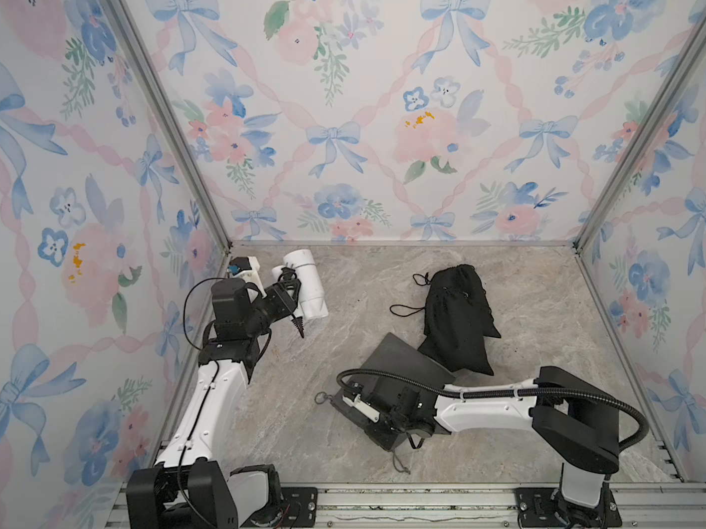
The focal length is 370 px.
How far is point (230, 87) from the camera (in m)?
0.883
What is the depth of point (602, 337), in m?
1.013
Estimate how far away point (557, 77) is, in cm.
87.2
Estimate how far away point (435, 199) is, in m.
1.131
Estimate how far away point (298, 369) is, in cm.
95.0
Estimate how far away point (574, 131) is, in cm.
96.7
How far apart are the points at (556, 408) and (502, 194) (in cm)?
75.6
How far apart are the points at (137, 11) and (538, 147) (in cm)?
97.3
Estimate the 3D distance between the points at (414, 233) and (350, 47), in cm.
57.6
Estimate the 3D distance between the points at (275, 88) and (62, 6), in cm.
38.6
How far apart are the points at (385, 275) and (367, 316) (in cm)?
16.2
